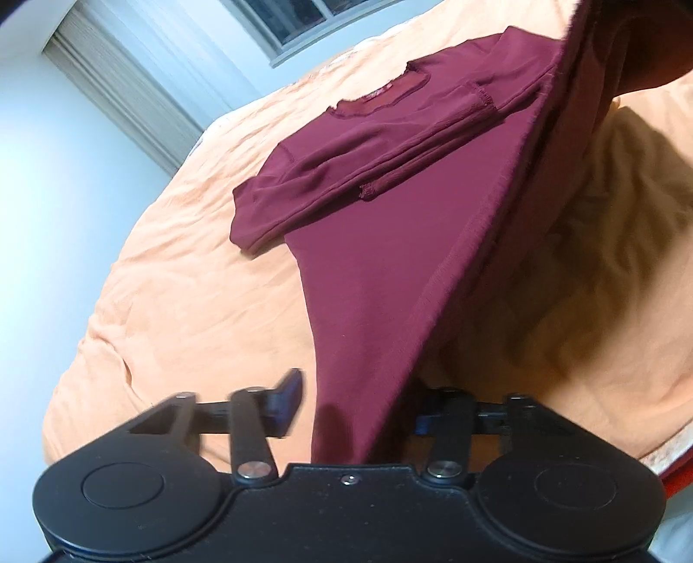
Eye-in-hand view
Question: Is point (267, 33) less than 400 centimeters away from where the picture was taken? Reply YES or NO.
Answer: YES

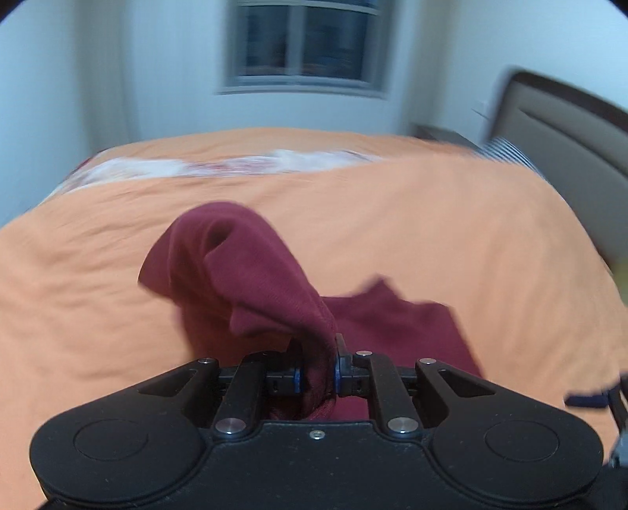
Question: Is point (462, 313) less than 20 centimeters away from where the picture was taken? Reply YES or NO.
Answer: NO

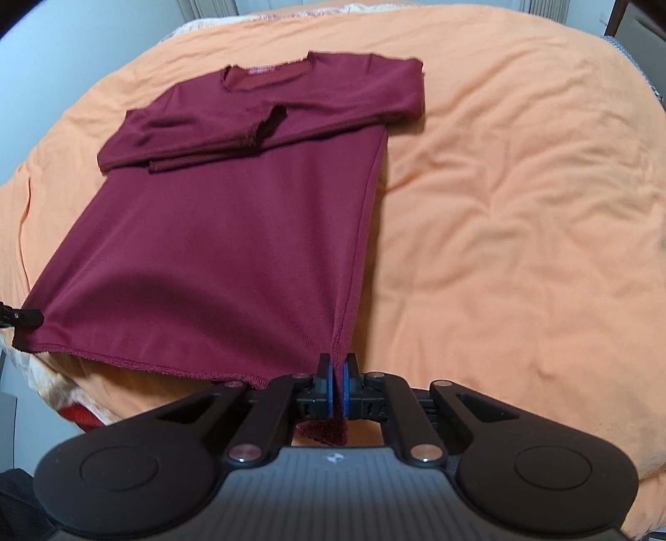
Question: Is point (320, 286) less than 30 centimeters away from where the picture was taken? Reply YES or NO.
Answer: YES

